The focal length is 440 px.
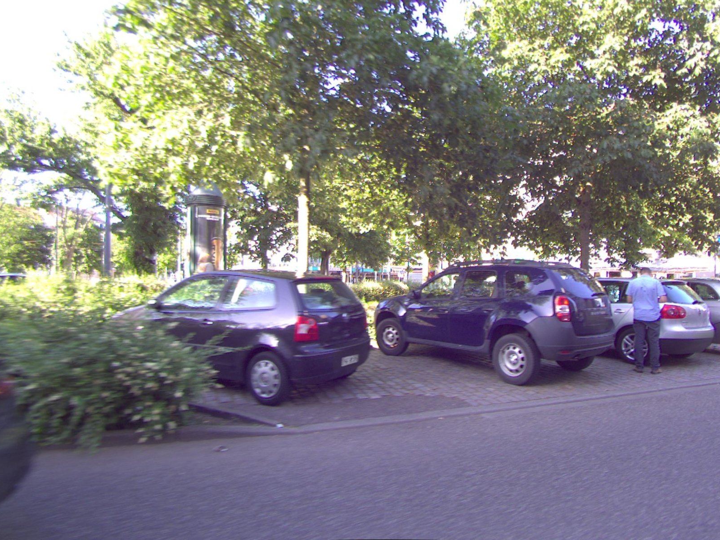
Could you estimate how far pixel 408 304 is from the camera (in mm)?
7682

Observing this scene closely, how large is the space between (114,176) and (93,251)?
76035 millimetres

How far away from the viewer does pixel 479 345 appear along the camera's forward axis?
6387mm

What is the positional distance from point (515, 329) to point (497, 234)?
654 centimetres

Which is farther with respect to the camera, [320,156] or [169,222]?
[169,222]

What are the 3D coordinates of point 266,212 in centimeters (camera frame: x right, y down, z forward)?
(-425, -253, 2061)

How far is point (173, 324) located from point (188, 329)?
109 cm

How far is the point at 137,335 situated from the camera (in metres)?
4.21

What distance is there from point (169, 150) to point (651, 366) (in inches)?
360

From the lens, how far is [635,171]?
30.3ft

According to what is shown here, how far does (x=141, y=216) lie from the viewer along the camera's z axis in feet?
115

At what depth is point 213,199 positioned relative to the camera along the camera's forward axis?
1778cm

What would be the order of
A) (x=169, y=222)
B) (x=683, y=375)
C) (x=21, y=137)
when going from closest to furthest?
(x=683, y=375), (x=21, y=137), (x=169, y=222)

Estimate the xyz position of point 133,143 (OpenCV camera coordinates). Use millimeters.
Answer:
(-4157, -2246, 8483)

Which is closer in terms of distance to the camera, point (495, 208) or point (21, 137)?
point (495, 208)

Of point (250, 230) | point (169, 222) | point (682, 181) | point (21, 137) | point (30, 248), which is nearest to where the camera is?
point (682, 181)

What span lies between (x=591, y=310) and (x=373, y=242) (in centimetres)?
2318

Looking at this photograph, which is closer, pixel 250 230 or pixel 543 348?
pixel 543 348

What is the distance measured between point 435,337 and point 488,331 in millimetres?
1087

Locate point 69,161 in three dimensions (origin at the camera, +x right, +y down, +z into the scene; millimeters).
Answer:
(-21493, -7775, 34477)

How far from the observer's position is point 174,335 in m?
4.38

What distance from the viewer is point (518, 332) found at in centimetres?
592

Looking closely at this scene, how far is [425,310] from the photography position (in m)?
7.33
